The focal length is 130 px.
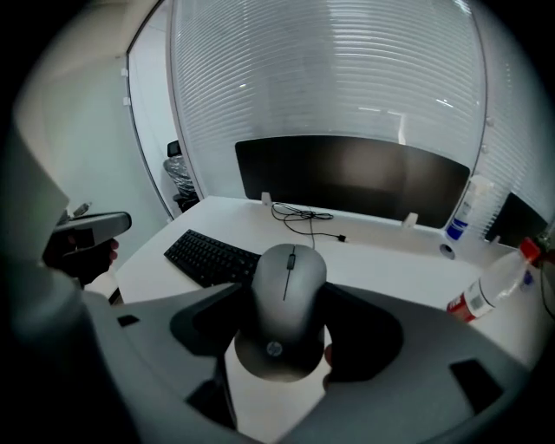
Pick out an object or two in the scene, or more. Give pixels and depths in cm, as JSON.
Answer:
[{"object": "grey mouse", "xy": [285, 295], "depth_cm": 8.2}]

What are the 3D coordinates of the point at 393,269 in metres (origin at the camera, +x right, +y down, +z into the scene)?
(0.276, 0.117, 0.251)

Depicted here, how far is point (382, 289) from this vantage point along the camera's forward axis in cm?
22.2

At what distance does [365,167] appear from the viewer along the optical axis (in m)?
0.318

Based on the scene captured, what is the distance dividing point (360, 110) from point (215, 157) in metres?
0.617

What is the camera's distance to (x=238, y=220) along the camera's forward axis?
1.557 ft

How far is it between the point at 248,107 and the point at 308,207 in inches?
17.31

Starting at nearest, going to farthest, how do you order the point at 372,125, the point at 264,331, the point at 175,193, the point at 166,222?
the point at 264,331 → the point at 372,125 → the point at 166,222 → the point at 175,193

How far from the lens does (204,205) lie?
0.608 metres

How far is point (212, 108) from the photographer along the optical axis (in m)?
0.418

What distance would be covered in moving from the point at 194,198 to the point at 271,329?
70.28 inches

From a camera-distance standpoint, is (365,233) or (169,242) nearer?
(365,233)

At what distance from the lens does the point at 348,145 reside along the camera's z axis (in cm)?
30.4

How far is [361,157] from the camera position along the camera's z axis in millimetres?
308

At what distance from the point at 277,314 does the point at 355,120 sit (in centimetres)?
46.9

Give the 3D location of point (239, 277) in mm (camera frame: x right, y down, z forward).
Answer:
(-89, 124, 267)

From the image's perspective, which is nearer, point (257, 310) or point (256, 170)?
point (257, 310)

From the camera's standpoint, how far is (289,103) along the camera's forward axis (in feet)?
1.088
